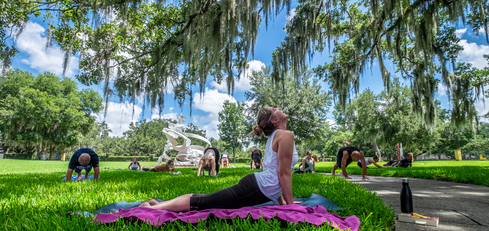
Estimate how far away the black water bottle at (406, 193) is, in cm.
232.4
